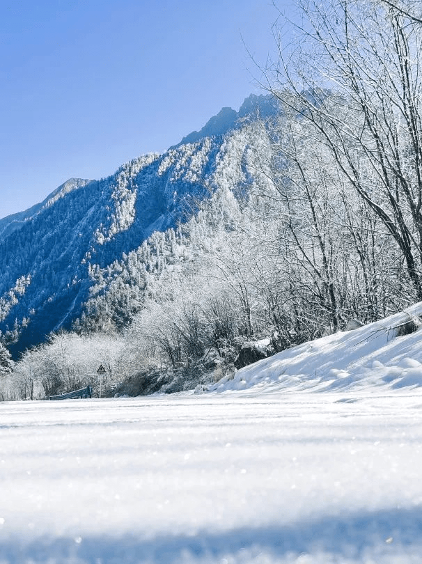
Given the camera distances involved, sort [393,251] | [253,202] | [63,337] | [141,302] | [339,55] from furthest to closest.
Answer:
[63,337] > [141,302] > [253,202] > [393,251] > [339,55]

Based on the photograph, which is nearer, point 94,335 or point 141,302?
point 141,302

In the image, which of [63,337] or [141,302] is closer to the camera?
[141,302]

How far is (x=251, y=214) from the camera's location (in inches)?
562

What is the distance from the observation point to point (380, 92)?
5.86 metres

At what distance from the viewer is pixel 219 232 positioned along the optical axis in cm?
1927

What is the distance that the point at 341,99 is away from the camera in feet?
22.1

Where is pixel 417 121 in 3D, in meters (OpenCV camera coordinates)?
(2.88, -2.24, 5.87)

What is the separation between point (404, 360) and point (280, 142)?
6394mm

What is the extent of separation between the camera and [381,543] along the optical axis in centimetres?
47

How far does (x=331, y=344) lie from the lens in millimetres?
6359

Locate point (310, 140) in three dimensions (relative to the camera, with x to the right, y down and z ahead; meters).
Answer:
(1.81, -2.56, 7.61)

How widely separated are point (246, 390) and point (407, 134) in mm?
4539

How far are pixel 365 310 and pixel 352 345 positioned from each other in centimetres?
307

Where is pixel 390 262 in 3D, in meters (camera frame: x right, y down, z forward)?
(3.16, -0.35, 7.42)

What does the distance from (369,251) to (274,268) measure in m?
3.31

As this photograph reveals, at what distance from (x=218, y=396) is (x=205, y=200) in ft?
37.1

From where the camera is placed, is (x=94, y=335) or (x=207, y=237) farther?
(x=94, y=335)

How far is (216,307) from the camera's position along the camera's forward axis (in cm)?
2723

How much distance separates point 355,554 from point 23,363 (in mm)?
82881

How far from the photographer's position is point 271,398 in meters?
3.46

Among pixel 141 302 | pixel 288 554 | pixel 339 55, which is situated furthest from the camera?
pixel 141 302

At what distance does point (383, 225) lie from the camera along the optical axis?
902 cm
